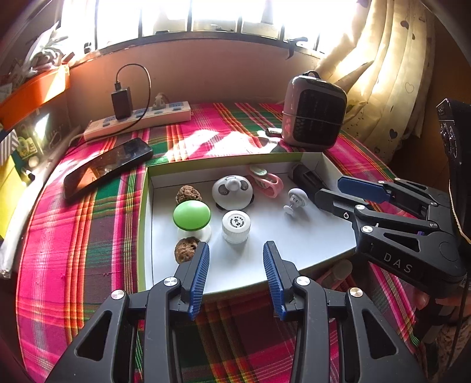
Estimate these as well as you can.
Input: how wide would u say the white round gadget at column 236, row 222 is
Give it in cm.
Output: I'd put it at 2.6 centimeters.
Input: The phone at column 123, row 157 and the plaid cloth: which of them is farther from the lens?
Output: I think the phone.
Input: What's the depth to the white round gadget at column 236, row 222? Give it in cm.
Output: Somewhere near 16.6 centimeters.
